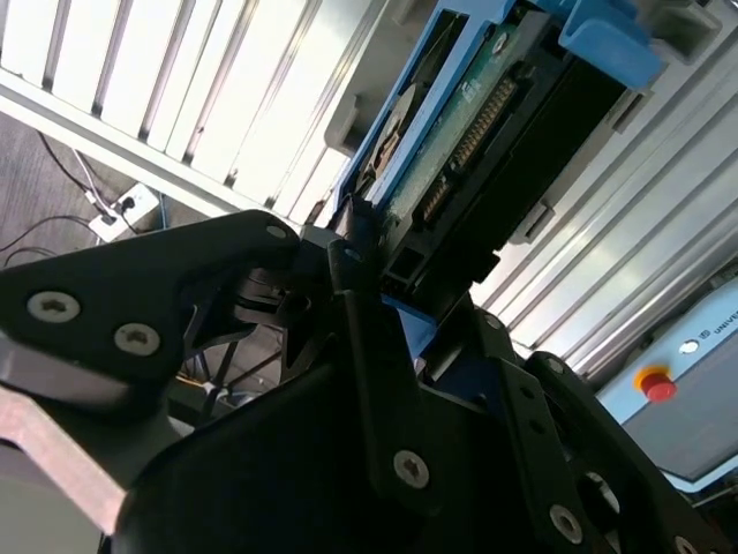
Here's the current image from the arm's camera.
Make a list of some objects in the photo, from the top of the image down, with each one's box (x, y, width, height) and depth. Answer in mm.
- blue plastic frame: [336, 0, 326, 210], 86 mm
- black plastic module: [382, 12, 242, 307], 97 mm
- green circuit board: [385, 25, 133, 198], 114 mm
- white power strip: [89, 182, 70, 60], 1300 mm
- blue plastic frame: [597, 279, 141, 214], 430 mm

